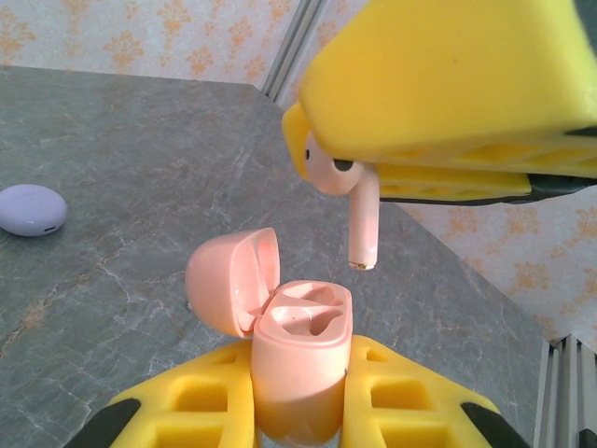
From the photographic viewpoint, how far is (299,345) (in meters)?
0.066

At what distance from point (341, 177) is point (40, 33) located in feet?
1.799

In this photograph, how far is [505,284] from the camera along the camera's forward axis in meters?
0.639

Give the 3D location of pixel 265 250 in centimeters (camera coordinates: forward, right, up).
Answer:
(9.9, -0.8, -0.7)

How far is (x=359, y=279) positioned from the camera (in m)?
0.444

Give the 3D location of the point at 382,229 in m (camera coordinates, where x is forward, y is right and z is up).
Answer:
(0.570, 0.138, -0.007)

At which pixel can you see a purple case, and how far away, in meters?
(30,208), 0.283 meters

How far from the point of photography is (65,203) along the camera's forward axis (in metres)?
0.326

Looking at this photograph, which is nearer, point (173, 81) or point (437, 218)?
point (173, 81)

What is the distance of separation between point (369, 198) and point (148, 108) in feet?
1.698

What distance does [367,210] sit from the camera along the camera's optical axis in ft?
0.245

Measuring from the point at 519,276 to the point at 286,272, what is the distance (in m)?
0.457

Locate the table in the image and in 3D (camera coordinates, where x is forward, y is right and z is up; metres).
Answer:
(141,168), at (0.411, -0.172, 0.063)

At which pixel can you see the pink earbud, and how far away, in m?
[359,210], 0.075 m

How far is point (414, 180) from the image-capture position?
82mm

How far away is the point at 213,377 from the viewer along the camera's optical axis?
6.9cm

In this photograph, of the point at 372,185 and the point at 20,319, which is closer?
the point at 372,185

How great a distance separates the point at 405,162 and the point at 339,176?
12 mm

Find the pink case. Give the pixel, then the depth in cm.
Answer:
(300, 341), 6.7 cm

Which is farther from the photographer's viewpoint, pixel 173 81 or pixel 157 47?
pixel 173 81

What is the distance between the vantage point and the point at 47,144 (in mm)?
371
